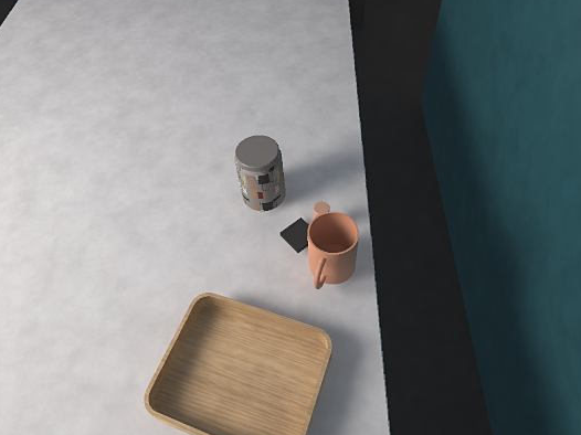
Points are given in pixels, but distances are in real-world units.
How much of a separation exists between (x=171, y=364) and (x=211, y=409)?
9.7 cm

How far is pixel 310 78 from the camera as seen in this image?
116.8 cm

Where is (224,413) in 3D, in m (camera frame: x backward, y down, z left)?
(-0.729, 0.298, 0.101)

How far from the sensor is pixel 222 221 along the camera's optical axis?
0.94 m

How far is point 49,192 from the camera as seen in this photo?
3.291ft

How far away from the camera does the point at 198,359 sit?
30.62 inches

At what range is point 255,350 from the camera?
781mm

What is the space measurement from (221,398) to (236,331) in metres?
0.11

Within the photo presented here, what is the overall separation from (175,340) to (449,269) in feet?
3.37

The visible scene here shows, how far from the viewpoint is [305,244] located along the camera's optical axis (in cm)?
88.3

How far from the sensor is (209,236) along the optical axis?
0.92m

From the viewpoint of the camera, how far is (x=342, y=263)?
0.79 metres

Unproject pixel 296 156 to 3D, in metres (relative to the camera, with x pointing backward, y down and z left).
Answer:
(-1.023, -0.135, -0.013)

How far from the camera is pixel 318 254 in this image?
2.538 ft

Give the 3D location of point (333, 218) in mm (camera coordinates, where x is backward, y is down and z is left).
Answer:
(-816, 0, -73)

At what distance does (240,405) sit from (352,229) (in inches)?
13.15
